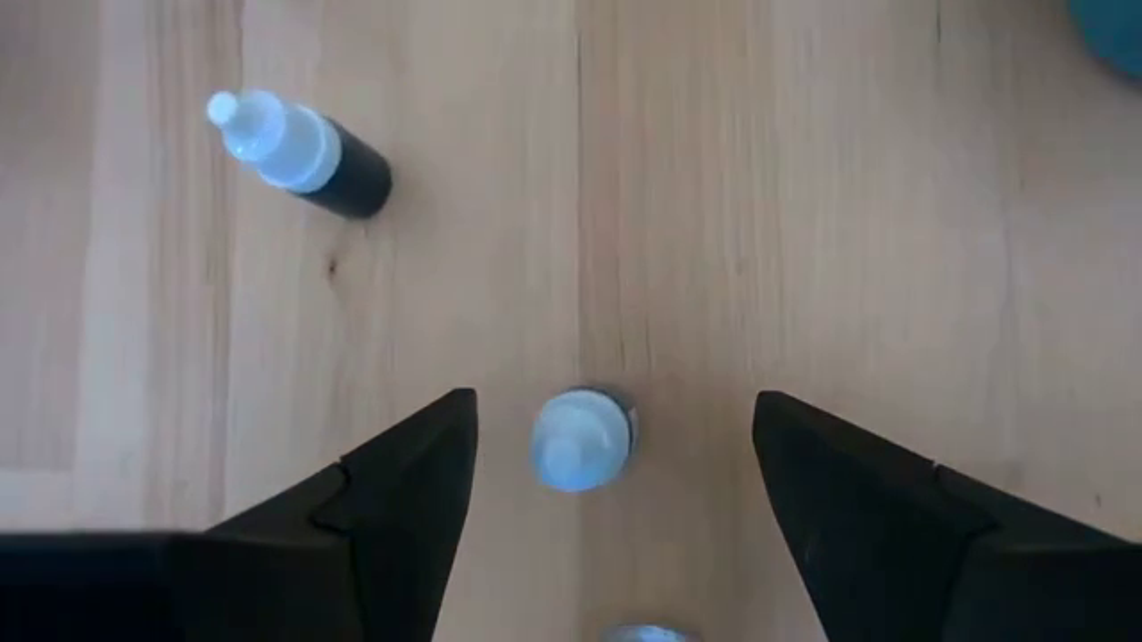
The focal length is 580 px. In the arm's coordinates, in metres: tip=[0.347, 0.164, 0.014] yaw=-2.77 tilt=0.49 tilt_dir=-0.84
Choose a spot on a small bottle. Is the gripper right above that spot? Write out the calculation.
Small bottle: at (311, 159)
Where the gripper would land: (624, 416)
Error right in the picture ≈ -0.064 m
Error up in the picture ≈ 0.052 m
Picture right, in the arm's axes = (cos(yaw), sin(yaw)) = (cos(-2.77), sin(-2.77)) = (-0.932, -0.363)
Picture up, in the arm's axes = (-sin(yaw), cos(yaw)) = (0.363, -0.932)
Move = error right × picture right + error up × picture up = -0.064 × (-0.932, -0.363) + 0.052 × (0.363, -0.932) = (0.079, -0.025) m
Goal = tip + move = (0.347, 0.164) + (0.079, -0.025) = (0.426, 0.139) m
Length of the move = √(0.079² + (-0.025)²) = 0.083 m
Lined up (within 0.02 m)? 0.083 ≥ 0.02, so no
